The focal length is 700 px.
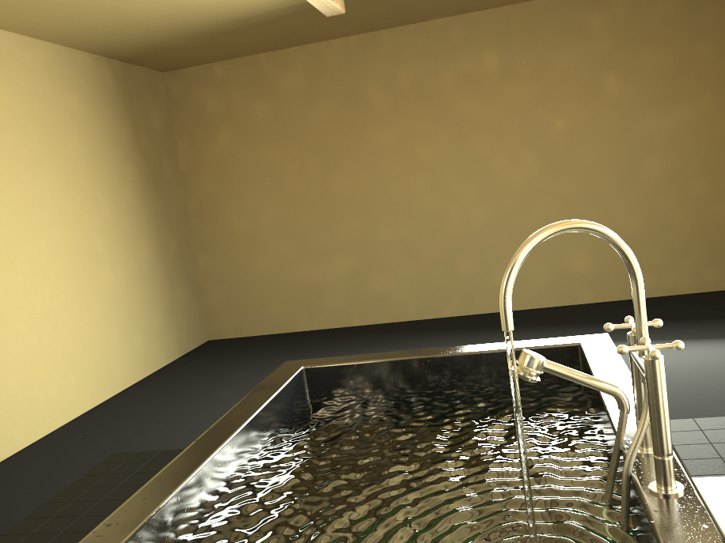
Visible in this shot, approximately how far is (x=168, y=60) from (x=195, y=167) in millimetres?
1053

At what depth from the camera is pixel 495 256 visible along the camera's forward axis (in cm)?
634

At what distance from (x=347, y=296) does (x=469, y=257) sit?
121cm

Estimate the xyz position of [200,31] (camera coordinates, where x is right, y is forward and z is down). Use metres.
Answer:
(-1.24, 5.36, -1.85)

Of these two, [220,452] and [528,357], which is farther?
[220,452]

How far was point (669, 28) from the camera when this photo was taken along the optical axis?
5.77m

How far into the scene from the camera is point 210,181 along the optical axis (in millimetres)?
6788

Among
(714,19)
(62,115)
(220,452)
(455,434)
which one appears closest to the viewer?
(220,452)

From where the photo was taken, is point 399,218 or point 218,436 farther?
point 399,218

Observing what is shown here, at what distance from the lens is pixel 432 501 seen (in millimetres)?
1487

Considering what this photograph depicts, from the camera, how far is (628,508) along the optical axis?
1.25 m

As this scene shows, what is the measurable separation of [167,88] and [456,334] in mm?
3632

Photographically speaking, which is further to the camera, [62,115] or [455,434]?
[62,115]

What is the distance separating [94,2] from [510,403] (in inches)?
146

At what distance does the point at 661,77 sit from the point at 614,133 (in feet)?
1.90

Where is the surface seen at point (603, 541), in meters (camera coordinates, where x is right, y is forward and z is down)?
(0.42, 1.24, 0.47)

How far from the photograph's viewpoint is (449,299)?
21.3ft

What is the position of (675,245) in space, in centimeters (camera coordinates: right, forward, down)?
(268, 602, -22)

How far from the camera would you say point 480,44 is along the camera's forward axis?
20.0ft

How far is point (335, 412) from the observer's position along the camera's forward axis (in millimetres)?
2168

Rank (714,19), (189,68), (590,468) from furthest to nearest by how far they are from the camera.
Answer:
(189,68) → (714,19) → (590,468)

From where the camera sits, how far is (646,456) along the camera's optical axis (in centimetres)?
129

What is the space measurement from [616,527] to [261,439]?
969mm
